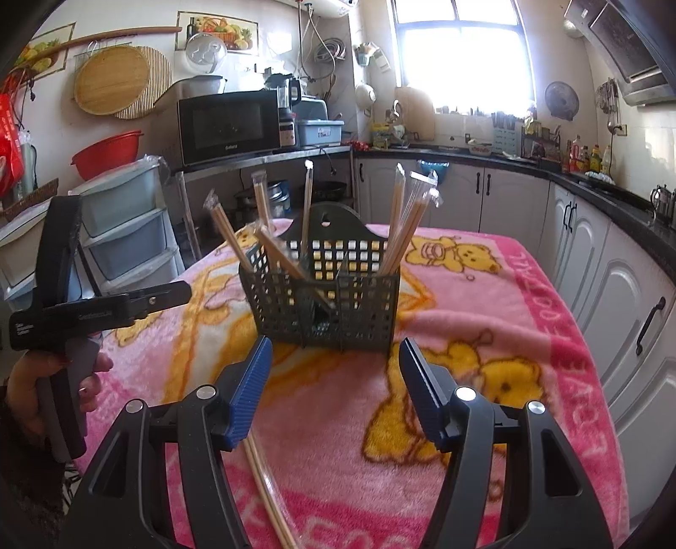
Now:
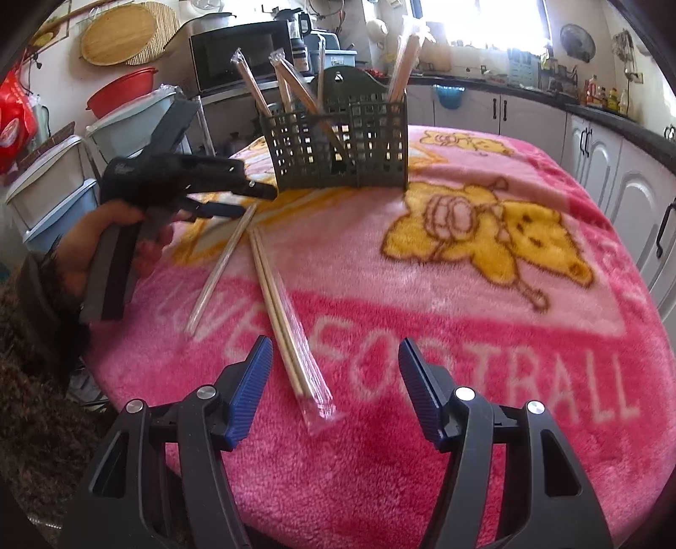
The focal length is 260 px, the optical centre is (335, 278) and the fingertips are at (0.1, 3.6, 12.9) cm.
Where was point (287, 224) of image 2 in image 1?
[272, 401]
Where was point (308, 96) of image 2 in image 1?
[292, 262]
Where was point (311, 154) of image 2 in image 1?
[293, 305]
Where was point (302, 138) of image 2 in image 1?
[283, 291]
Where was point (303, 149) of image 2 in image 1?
[284, 300]
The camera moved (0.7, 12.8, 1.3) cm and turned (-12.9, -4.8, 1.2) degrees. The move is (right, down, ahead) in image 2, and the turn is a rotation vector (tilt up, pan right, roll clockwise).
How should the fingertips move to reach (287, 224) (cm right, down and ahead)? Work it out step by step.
Same point in image 1: (272, 401)
Lens distortion: too large to triangulate
Depth by eye: about 26.0 cm
Right of the camera = (x - centre x) * depth / focal length = (287 - 335) * 26.0 / 260 = -4.8 cm
Down from the camera = (y - centre y) * depth / focal length = (224 - 278) * 26.0 / 260 = -5.4 cm
Offset = (right, down, depth) - fingertips = (-4.8, -5.4, 26.0) - (0.1, 3.6, 12.9) = (-4.9, -9.0, 13.1) cm
Between the fingers? no
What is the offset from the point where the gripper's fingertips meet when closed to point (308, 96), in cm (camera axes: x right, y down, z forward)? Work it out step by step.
Same point in image 1: (292, 262)
Lens distortion: too large to triangulate
Depth by eye: about 23.1 cm
Right of the camera: about -2.9 cm
Down from the camera: about -19.8 cm
Offset = (right, down, depth) - fingertips = (-2.9, -19.8, 23.1) - (0.1, 3.6, 12.9) = (-3.0, -23.4, 10.2) cm
Between the fingers? no
